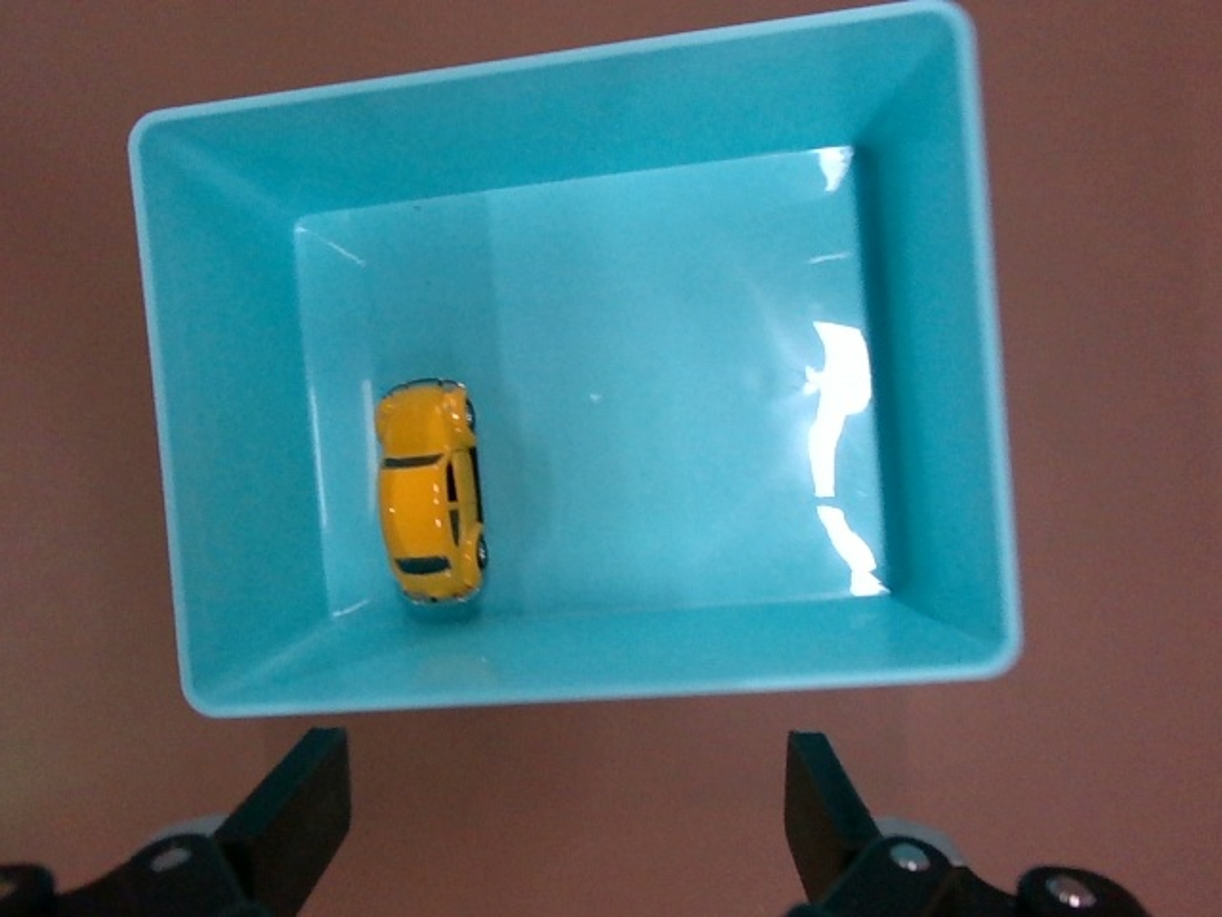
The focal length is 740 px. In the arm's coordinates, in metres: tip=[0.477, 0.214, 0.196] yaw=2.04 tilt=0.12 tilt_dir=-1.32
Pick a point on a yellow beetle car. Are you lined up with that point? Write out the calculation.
Yellow beetle car: pixel (426, 415)
Going straight down, the gripper lands at: (647, 564)
Offset right in the image ~ -0.102 m
Offset up in the image ~ 0.077 m
Image right, in the arm's axes = (cos(yaw), sin(yaw)) = (cos(2.04), sin(2.04)) = (-0.452, 0.892)
Image up, in the arm's axes = (-sin(yaw), cos(yaw)) = (-0.892, -0.452)
Move = offset right * image right + offset up * image up = -0.102 * (-0.452, 0.892) + 0.077 * (-0.892, -0.452) = (-0.023, -0.126) m
New position = tip + move = (0.477, 0.214) + (-0.023, -0.126) = (0.454, 0.088) m
Distance to move = sqrt((-0.023)**2 + (-0.126)**2) = 0.128 m
Lined up (within 0.02 m)? 0.128 >= 0.02, so no
